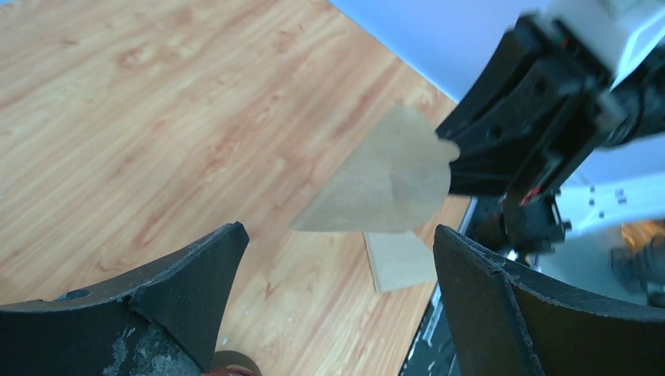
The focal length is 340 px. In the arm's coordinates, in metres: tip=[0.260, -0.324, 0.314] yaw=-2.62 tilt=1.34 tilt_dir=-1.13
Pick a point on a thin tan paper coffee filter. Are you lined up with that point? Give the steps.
Thin tan paper coffee filter: pixel (382, 195)
Spot straight below the gripper: (257, 306)
Offset right in the picture ≈ 0.045 m
Offset up in the picture ≈ 0.042 m
Picture right, in the arm's axes = (cos(yaw), sin(yaw)) = (cos(-2.62), sin(-2.62)) = (-0.867, -0.498)
Picture up, in the arm's axes = (-sin(yaw), cos(yaw)) = (0.498, -0.867)
Move = offset right × picture right + offset up × picture up = 0.045 × (-0.867, -0.498) + 0.042 × (0.498, -0.867) = (-0.018, -0.059) m
Goal = tip + move = (0.260, -0.324) + (-0.018, -0.059) = (0.242, -0.383) m
Distance to move = √((-0.018)² + (-0.059)²) = 0.062 m
Lined up (within 0.02 m)? 0.062 ≥ 0.02, so no
